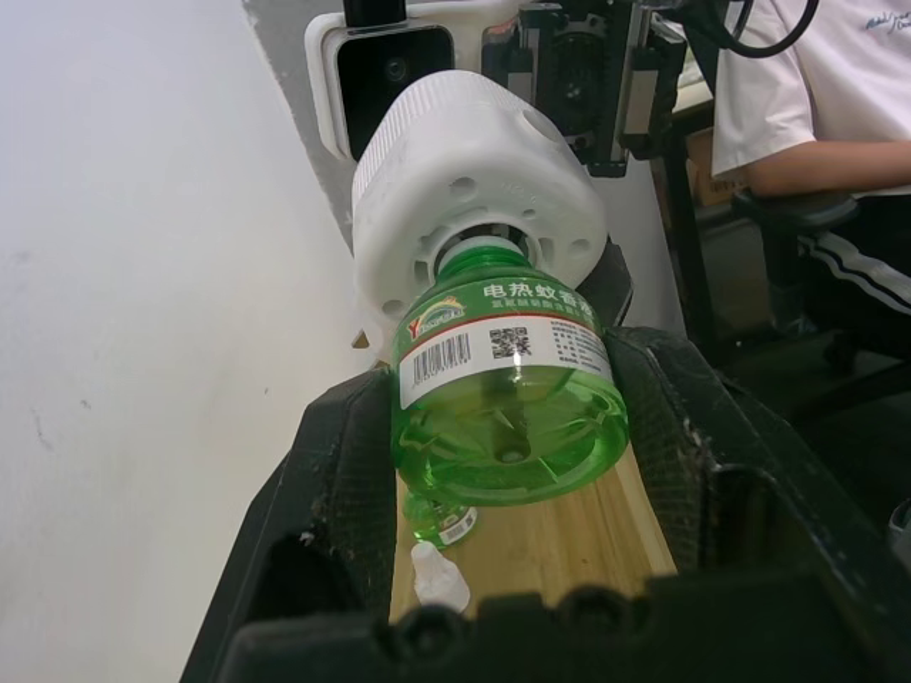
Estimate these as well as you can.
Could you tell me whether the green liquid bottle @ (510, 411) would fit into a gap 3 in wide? Yes.
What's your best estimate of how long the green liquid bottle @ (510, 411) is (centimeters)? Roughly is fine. Around 5 cm.
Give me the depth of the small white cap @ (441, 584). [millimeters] Around 315 mm.
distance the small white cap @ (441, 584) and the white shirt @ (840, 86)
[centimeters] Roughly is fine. Around 88 cm.
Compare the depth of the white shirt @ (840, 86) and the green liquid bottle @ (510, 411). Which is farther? The white shirt.
